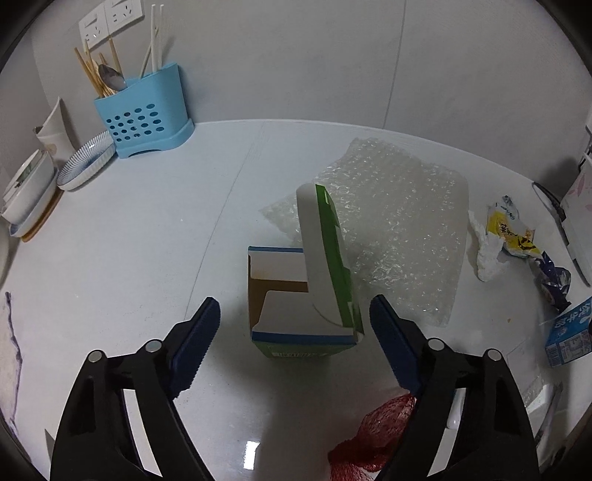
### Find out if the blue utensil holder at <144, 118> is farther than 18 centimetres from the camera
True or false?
True

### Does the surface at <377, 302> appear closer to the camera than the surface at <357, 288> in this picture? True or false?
True

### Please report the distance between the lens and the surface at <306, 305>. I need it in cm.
About 9.1 centimetres

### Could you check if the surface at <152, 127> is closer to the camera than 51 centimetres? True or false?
True

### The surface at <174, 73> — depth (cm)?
About 23.1 centimetres

